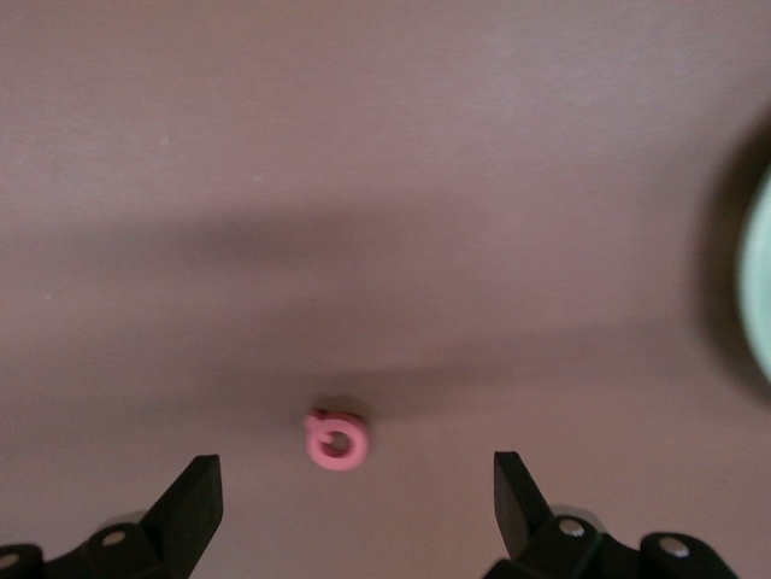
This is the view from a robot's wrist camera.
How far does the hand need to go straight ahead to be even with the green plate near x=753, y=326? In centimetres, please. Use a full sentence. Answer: Counting only the direction the gripper points, the green plate near x=753, y=326 is ahead of the jaw tips by 4.9 centimetres.
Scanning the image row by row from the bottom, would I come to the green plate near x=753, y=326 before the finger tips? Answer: No.
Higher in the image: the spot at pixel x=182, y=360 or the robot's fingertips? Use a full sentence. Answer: The spot at pixel x=182, y=360 is higher in the image.
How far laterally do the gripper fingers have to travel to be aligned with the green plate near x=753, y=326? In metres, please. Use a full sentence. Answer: The side-to-side move that centers the gripper on the green plate near x=753, y=326 is 0.177 metres right.
